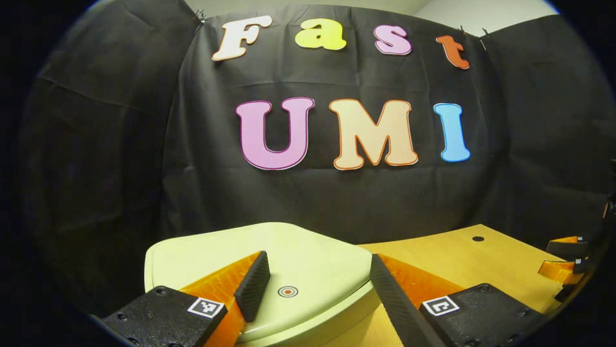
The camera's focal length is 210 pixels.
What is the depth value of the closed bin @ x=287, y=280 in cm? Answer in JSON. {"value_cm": 13.6}
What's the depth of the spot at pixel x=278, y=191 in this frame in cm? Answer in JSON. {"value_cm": 74.8}
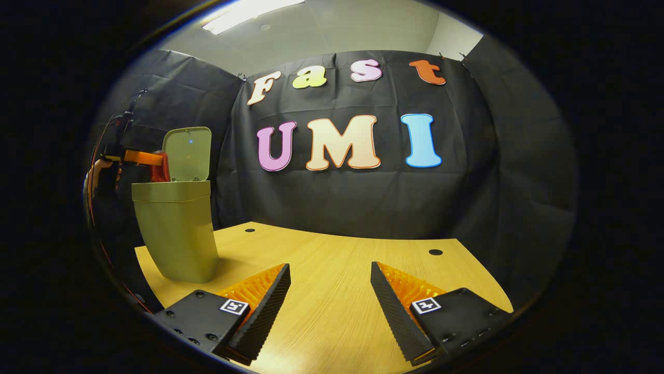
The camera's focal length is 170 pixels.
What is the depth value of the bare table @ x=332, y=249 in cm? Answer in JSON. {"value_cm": 57.8}
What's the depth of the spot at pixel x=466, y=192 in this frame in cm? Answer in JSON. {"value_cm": 54.1}
